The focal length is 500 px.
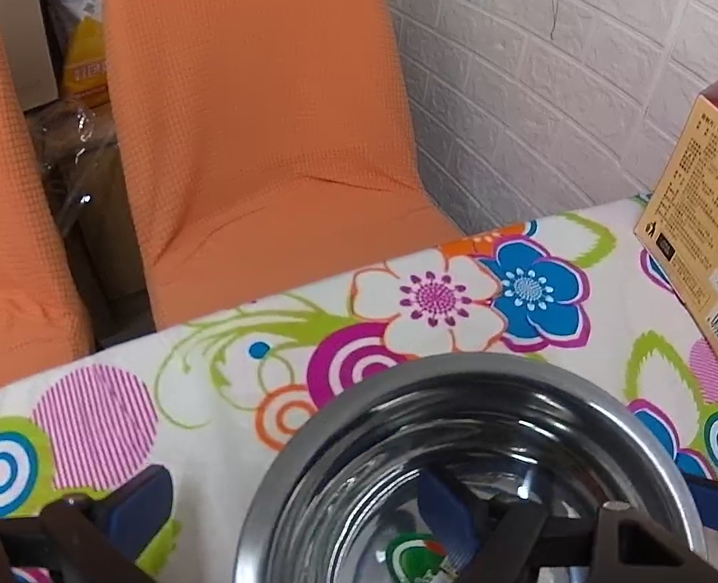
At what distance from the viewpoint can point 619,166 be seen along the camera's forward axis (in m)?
0.52

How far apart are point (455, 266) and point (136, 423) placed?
0.557 feet

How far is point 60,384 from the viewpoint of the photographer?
0.18 meters

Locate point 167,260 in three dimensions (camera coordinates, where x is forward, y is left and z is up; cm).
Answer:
(57.4, 23.1, 4.1)

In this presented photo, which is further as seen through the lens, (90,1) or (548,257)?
(90,1)

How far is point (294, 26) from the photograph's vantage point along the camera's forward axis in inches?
21.90

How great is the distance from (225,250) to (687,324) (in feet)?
1.63

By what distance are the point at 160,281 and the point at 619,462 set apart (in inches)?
20.84

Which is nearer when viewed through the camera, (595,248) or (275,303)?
(275,303)

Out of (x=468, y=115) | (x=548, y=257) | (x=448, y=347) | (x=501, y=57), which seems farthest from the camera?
(x=468, y=115)

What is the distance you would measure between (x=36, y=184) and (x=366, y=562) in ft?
1.70

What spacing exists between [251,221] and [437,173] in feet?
1.30

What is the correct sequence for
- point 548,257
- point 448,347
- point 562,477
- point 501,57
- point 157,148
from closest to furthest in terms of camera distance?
point 562,477 → point 448,347 → point 548,257 → point 157,148 → point 501,57

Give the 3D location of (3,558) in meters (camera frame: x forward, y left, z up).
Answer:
(0.059, 0.060, -0.043)

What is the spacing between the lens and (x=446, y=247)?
26.2 cm

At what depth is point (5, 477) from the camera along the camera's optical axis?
15.3cm

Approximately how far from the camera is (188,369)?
19.8 centimetres

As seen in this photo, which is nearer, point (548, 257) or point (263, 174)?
point (548, 257)

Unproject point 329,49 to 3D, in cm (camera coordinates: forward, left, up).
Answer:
(58.8, 3.1, 31.3)

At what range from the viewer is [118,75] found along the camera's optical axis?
0.48 metres

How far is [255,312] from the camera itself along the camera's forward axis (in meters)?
0.22

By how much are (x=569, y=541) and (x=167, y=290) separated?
0.54m

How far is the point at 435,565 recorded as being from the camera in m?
0.15
